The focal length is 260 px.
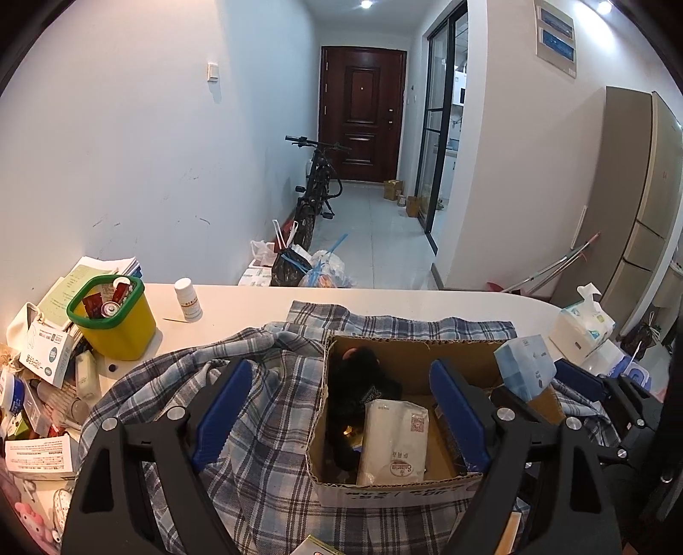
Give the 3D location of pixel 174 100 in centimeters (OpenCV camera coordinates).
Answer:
(-58.6, -66.0, 59.9)

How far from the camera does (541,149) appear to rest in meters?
0.989

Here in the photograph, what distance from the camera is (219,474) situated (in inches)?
6.89

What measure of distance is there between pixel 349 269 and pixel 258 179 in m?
0.890

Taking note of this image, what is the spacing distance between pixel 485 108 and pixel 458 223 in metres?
0.695

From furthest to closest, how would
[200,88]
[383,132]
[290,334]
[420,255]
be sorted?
[383,132] → [420,255] → [200,88] → [290,334]

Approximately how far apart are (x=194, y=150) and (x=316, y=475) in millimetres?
1108

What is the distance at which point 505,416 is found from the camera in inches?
2.74

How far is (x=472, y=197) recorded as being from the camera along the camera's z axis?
1.237 metres

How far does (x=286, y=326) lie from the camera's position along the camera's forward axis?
36.1 cm

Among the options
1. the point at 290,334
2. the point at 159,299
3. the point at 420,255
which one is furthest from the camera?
the point at 420,255

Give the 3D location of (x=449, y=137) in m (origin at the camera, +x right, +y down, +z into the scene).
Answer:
(1.030, -1.432, 2.046)

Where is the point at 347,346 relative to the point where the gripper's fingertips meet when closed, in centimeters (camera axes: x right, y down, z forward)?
(0.5, 1.6, 9.8)

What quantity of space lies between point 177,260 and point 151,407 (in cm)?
79.2

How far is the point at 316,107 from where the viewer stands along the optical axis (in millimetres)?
3001

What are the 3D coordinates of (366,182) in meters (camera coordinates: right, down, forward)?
(0.378, -1.619, 3.784)

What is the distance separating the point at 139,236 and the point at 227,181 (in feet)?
2.136

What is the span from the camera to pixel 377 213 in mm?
2777

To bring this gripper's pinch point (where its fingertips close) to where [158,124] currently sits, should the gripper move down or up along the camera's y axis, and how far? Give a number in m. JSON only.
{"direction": "up", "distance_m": 0.568}

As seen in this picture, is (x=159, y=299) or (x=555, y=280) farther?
(x=555, y=280)

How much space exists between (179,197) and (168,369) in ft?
2.676

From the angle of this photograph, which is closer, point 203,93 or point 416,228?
point 203,93

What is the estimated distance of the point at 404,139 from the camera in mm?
3165

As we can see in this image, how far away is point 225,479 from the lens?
174 mm

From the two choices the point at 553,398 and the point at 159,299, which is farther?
the point at 159,299

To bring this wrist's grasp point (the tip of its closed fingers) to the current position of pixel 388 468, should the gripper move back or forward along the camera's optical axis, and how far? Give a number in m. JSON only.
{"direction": "forward", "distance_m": 0.023}

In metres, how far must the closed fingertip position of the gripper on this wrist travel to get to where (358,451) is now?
0.119
